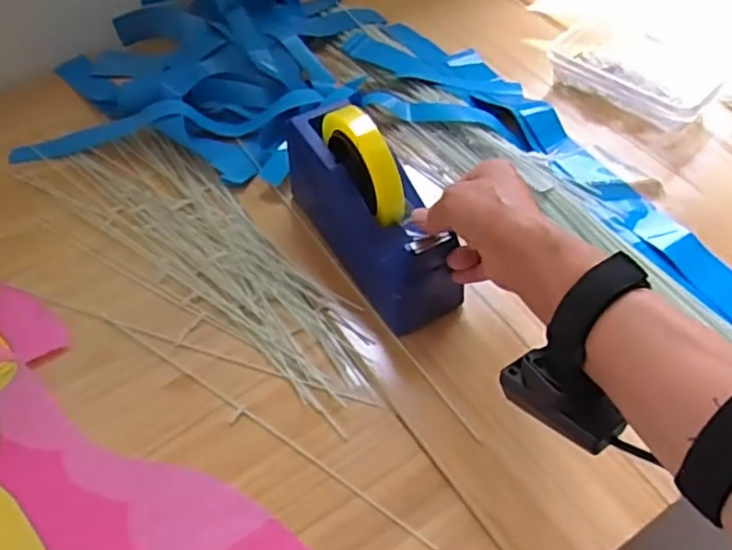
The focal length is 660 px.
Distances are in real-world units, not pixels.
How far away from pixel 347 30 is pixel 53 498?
609 millimetres

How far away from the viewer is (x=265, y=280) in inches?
23.08

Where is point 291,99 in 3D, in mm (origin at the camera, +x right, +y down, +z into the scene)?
(-81, -191, 715)

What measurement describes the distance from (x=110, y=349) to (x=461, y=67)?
50.4cm

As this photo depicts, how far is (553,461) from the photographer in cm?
47.9

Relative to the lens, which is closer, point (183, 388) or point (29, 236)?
point (183, 388)

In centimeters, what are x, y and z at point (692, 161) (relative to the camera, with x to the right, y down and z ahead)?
(35.2, -12.3, 70.9)

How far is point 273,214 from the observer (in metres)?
0.649

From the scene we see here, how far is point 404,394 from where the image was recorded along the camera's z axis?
0.523 m

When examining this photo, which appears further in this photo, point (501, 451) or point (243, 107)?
point (243, 107)

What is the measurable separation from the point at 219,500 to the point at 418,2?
2.276ft

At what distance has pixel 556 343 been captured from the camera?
14.26 inches

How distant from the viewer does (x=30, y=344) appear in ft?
1.813

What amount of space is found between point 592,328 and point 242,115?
50.2cm

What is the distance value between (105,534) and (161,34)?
1.984 feet

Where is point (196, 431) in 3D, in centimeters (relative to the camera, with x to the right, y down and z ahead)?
(-13.1, 12.1, 50.9)

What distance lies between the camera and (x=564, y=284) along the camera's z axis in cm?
35.8

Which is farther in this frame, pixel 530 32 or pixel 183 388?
pixel 530 32

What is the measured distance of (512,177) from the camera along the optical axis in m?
0.437

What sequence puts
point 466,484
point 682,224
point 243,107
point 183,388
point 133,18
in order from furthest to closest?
point 133,18, point 243,107, point 682,224, point 183,388, point 466,484

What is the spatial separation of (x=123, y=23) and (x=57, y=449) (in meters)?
0.550

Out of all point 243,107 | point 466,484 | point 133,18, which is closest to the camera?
point 466,484

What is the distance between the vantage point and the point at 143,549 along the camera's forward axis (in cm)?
45.8
